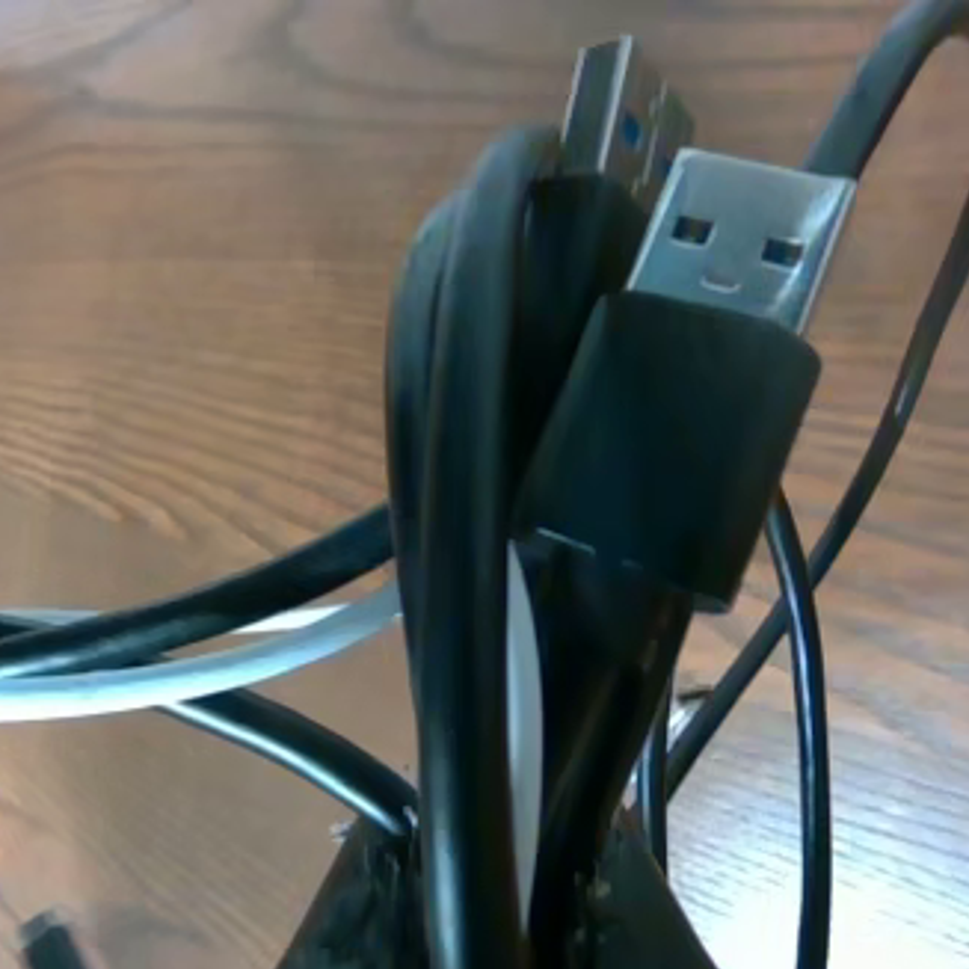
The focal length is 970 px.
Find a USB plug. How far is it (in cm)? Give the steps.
Pixel: (751, 217)
Endpoints: (657, 212), (829, 257)
Span in pixels = √((829 - 657)² + (257 - 212)²) = 178 px
Physical span ≈ 1.5 cm
Distance from the camera = focal length × physical span / span in pixels = 970 × 1.5 / 178 = 8.2 cm
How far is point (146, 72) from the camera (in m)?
0.537
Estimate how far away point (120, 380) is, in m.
0.532
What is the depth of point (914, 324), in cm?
27.5
